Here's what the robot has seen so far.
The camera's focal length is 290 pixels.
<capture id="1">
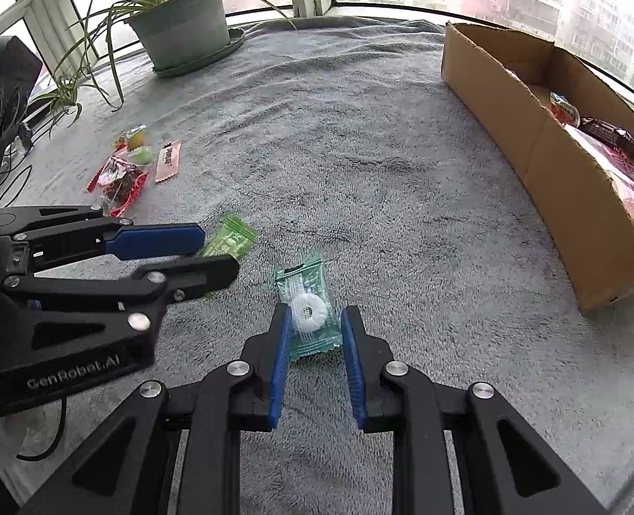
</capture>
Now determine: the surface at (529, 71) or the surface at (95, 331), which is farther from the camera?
the surface at (529, 71)
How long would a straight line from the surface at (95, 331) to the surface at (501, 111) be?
24.3 cm
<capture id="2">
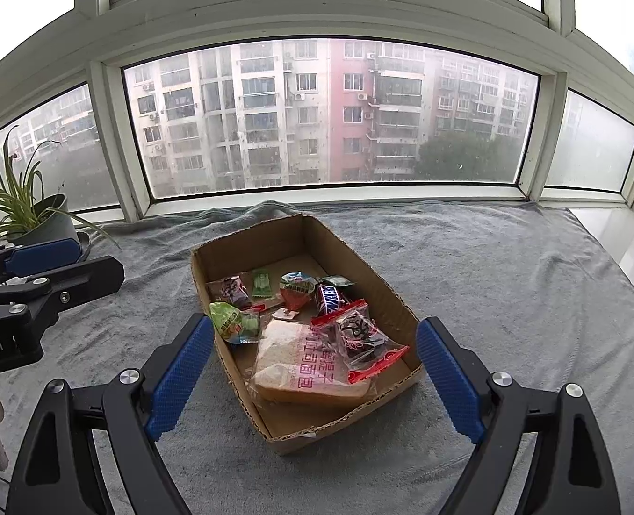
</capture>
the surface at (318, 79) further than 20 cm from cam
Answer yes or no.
yes
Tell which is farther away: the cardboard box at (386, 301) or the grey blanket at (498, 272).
the grey blanket
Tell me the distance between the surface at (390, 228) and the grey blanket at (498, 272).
19.3 cm
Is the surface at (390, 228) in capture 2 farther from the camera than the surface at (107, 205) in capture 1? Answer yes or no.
yes
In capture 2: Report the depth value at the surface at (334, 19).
30.3 cm
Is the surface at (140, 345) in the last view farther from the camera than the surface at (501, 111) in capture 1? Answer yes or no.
yes
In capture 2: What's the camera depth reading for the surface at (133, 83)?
35.8 cm
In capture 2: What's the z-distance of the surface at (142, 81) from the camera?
36.0 cm
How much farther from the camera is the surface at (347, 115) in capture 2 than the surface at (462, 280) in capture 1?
31.9 cm
